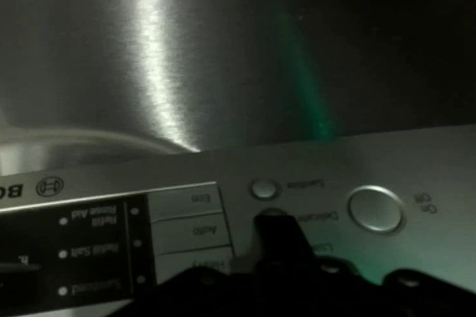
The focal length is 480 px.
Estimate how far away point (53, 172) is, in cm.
20.4
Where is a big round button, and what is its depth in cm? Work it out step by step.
Position in the image: (375, 209)
Opposite edges: (348, 209), (401, 209)
Apparent size = 401 - 348 = 53 px
True size ≈ 2.1 cm
Distance from the camera = focal length × true size / apparent size = 480 × 2.1 / 53 = 19.0 cm
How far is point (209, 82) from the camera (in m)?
0.280
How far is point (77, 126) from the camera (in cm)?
25.8
